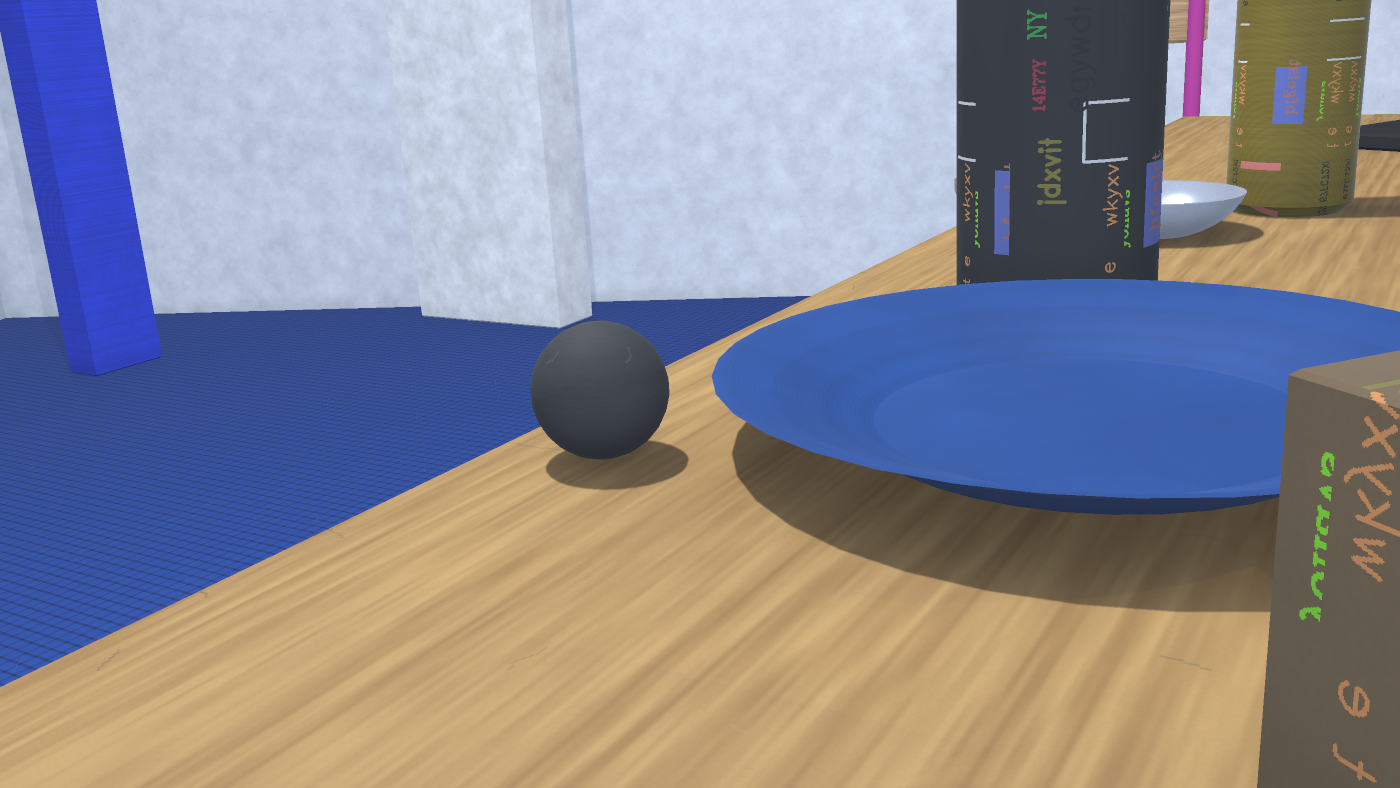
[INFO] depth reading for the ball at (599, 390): 0.35 meters
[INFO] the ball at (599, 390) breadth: 0.04 meters
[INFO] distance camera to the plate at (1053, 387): 0.40 meters
